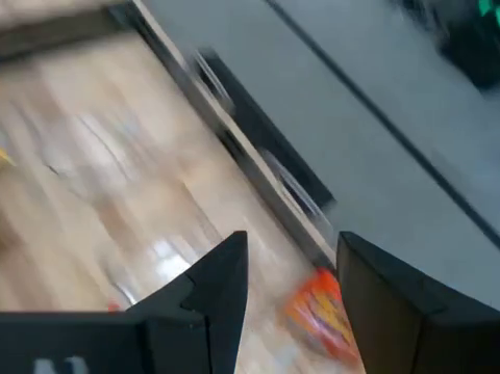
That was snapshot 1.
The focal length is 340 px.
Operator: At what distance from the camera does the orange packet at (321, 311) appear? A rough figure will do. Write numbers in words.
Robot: forty-five centimetres
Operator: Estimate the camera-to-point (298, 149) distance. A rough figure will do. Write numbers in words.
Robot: one hundred sixty centimetres
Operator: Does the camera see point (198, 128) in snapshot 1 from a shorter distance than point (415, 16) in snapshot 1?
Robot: yes
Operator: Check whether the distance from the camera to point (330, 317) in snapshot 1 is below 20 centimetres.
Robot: no
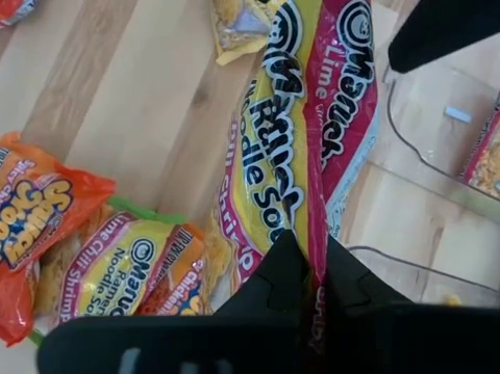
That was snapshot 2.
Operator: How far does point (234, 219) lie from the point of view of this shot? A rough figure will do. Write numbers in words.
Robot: twelve centimetres
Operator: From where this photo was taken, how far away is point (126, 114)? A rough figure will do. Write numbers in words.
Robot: thirty-three centimetres
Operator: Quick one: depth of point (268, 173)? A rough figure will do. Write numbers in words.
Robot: eleven centimetres
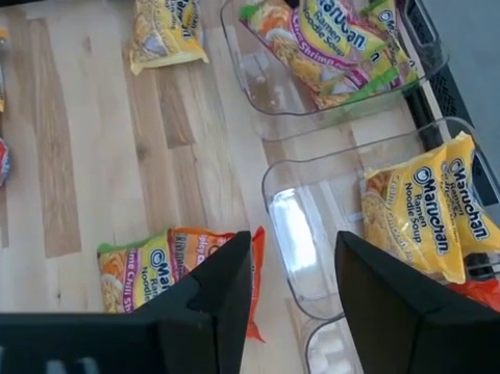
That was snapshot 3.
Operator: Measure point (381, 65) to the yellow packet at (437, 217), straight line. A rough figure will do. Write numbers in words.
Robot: twenty-one centimetres
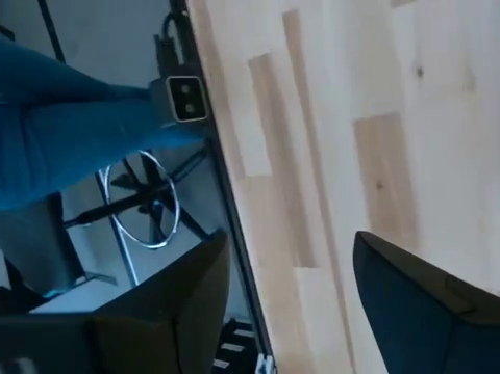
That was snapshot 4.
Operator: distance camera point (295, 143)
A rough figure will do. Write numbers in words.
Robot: thirty-one centimetres
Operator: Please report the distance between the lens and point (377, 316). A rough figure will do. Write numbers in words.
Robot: nine centimetres
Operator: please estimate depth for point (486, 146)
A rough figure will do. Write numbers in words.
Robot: twenty-three centimetres
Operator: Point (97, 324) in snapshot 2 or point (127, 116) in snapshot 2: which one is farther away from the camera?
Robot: point (127, 116) in snapshot 2
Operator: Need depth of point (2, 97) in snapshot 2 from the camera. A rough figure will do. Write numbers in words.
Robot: thirty-two centimetres
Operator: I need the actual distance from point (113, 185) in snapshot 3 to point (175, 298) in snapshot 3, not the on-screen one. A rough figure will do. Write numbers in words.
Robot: forty-four centimetres
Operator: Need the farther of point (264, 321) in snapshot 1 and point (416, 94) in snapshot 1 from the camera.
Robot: point (416, 94) in snapshot 1
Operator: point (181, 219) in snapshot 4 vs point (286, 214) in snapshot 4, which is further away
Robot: point (181, 219) in snapshot 4
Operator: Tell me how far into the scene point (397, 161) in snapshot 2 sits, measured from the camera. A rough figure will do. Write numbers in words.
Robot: thirty-seven centimetres
